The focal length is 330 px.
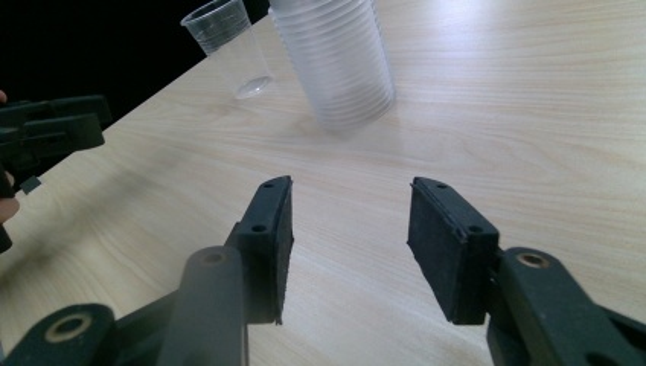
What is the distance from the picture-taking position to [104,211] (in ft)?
0.991

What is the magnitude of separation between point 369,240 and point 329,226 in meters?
0.027

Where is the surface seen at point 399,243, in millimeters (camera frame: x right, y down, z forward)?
(39, 30, 166)

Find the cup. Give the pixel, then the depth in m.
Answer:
(224,46), 0.334 m

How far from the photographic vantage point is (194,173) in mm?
293

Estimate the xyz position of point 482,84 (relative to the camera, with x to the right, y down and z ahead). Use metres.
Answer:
(0.115, -0.070, 0.236)

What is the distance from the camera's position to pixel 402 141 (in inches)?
8.75

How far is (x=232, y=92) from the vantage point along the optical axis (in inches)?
15.02

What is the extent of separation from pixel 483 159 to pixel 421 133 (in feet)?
0.156

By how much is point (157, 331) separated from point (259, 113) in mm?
292

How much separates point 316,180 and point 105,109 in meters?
0.213

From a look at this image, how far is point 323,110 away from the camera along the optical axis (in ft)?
0.835

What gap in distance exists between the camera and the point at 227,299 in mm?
57

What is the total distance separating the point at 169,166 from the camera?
31.8 centimetres

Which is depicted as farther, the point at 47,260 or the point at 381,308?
the point at 47,260

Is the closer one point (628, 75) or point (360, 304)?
point (360, 304)

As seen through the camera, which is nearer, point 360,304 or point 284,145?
point 360,304

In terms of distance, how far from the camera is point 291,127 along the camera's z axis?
290 millimetres
